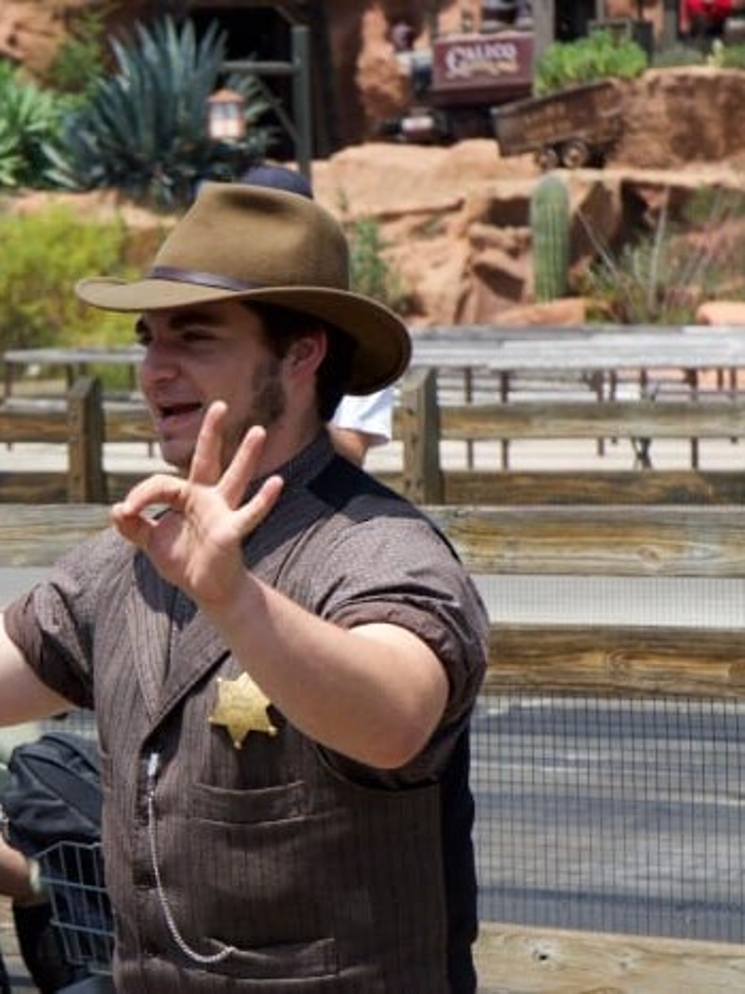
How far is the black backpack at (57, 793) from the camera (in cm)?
466.4
